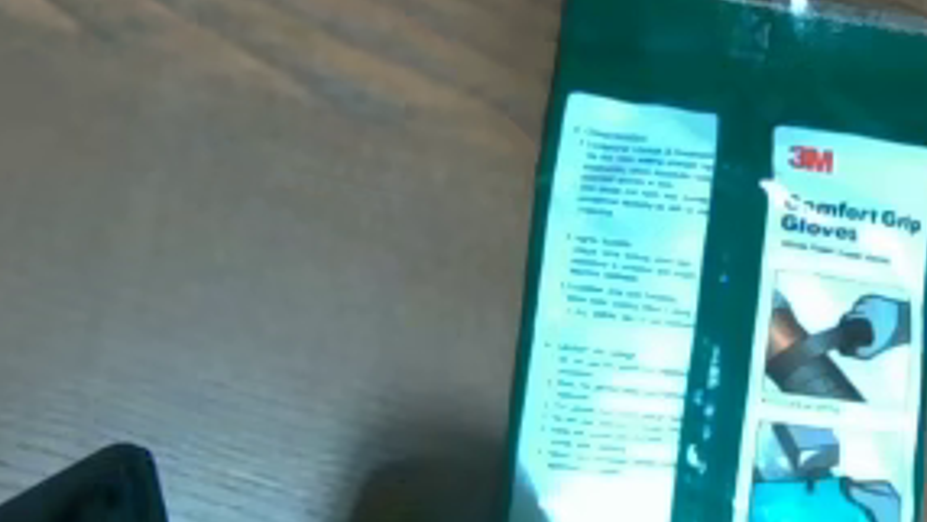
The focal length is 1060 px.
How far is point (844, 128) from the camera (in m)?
0.358
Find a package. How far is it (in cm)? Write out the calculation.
Position in the image: (753, 115)
Edge pixels: (523, 336), (926, 375)
Size in pixels = √((926 − 523)² + (375 − 336)²) = 405 px
True size ≈ 13.4 cm
Distance from the camera = focal length × true size / size in pixels = 1060 × 13.4 / 405 = 35.1 cm
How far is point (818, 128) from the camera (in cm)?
35.6
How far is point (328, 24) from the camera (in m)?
0.337
